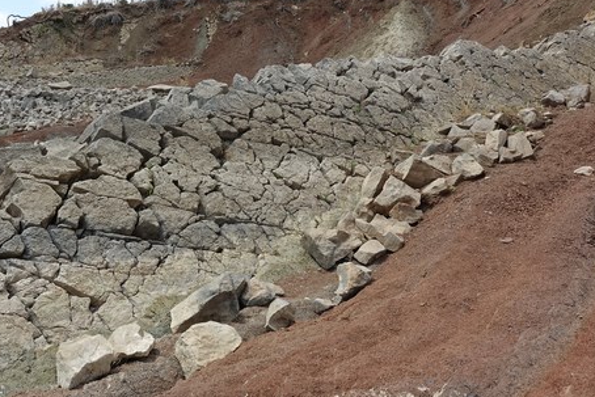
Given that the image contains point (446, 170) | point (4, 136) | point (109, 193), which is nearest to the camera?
point (109, 193)

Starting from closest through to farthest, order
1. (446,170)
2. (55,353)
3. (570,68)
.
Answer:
(55,353) < (446,170) < (570,68)

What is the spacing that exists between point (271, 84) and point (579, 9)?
34.4ft

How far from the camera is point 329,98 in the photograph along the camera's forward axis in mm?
9003

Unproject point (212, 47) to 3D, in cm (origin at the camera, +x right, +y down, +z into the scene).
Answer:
(-380, -677, 2805)

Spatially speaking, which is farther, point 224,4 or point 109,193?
point 224,4

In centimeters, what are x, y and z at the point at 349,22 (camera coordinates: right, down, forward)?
(220, -765, 2787)

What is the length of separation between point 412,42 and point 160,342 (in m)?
21.1

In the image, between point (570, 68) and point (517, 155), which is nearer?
point (517, 155)

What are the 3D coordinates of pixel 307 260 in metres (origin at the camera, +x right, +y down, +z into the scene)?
(0.09, 0.65, 6.85)

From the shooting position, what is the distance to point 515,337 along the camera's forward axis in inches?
167

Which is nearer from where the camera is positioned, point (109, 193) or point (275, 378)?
point (275, 378)

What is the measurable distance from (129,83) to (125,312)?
20822 millimetres

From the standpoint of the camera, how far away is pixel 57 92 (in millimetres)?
20033

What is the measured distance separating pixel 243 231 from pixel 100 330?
2.05m

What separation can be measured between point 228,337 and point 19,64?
80.9 feet

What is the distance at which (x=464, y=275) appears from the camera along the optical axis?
17.6 feet

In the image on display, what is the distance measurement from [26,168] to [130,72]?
2057 centimetres

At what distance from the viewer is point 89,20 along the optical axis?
92.0 feet

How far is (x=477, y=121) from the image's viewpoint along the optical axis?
29.8ft

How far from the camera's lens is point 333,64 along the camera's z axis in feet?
32.4

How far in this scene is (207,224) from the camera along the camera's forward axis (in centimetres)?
678

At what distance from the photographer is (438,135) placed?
371 inches
